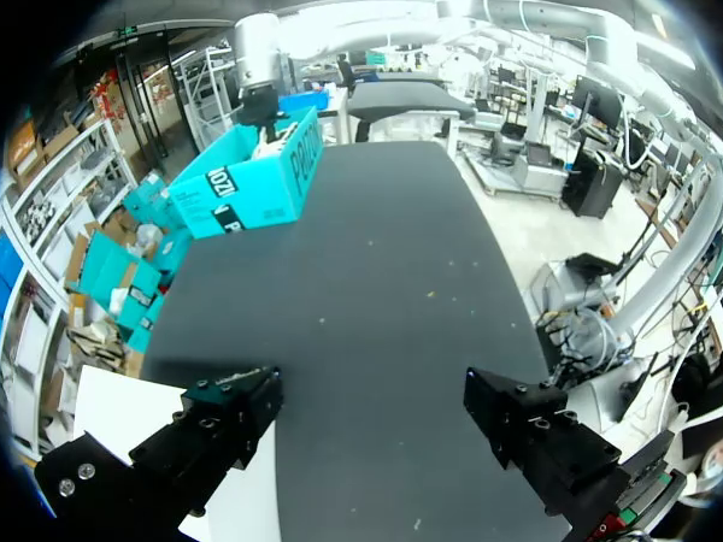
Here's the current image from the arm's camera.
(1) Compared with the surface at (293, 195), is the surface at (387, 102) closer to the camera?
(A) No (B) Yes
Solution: A
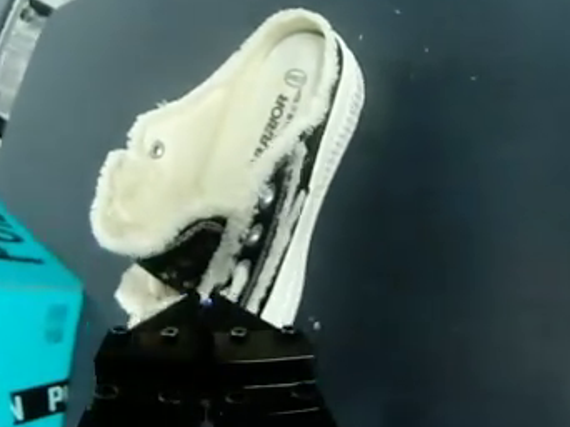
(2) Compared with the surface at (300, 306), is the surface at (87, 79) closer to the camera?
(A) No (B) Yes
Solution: A
